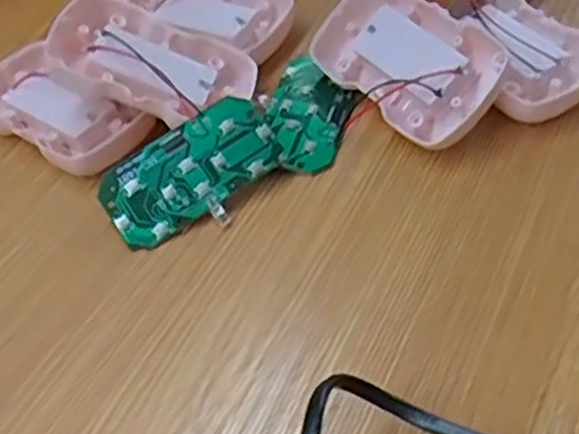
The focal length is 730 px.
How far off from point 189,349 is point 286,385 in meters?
0.038

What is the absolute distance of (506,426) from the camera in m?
0.233

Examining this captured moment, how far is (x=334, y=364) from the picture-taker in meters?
0.253

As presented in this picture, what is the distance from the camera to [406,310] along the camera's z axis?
10.41 inches

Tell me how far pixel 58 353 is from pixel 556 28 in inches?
10.05

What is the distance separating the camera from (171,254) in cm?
29.2

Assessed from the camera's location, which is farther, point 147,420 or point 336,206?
point 336,206

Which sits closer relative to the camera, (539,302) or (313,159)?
(539,302)

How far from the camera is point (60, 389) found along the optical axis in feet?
0.855

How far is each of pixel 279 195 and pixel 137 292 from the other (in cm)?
7.0

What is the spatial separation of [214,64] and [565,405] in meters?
0.209

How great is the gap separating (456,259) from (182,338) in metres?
0.106

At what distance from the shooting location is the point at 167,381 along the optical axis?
10.08 inches

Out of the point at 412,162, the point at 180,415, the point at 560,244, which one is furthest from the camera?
the point at 412,162

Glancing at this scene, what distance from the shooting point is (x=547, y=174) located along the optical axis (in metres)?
0.301

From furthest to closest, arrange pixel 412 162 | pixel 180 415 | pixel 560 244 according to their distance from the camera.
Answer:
1. pixel 412 162
2. pixel 560 244
3. pixel 180 415

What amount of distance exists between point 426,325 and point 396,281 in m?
0.021

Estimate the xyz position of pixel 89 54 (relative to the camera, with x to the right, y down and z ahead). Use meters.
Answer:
(-0.086, -0.070, 0.314)

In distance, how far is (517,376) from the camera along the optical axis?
0.800ft

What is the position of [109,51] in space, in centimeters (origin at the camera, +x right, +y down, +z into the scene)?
(-7.8, -7.2, 31.7)

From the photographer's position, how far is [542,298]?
0.263 meters

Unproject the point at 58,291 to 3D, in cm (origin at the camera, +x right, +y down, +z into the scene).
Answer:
(-9.0, 2.9, 28.9)

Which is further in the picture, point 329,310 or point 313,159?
point 313,159
